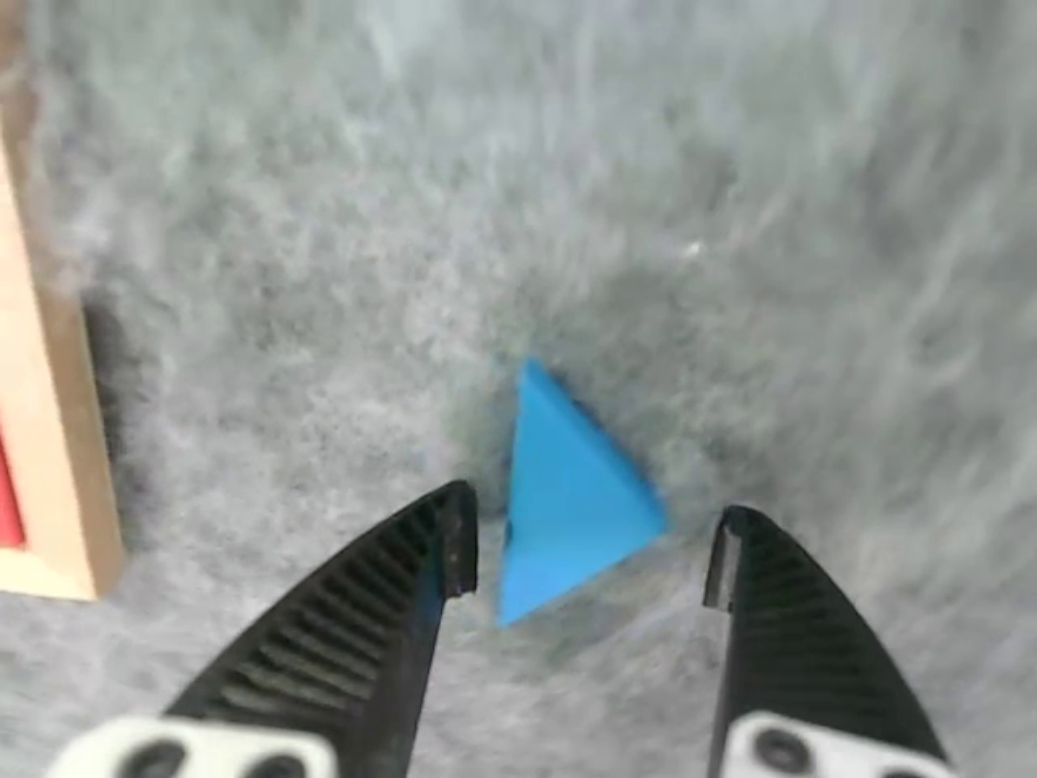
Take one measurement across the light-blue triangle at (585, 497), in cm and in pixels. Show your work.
Real size: about 2.5 cm
Endpoints: (510, 491), (665, 505)
Size in the image = sqrt((665 - 510)^2 + (505 - 491)^2) = 156 px
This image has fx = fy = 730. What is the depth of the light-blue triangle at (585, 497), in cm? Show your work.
Depth = focal length * real size / size in the image = 730 * 2.5 / 156 = 11.7 cm
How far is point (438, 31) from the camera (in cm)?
8.6
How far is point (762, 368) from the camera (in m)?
0.10
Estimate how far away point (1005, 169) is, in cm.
9.0
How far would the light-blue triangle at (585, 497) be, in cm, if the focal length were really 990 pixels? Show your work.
Depth = focal length * real size / size in the image = 990 * 2.5 / 156 = 15.9 cm
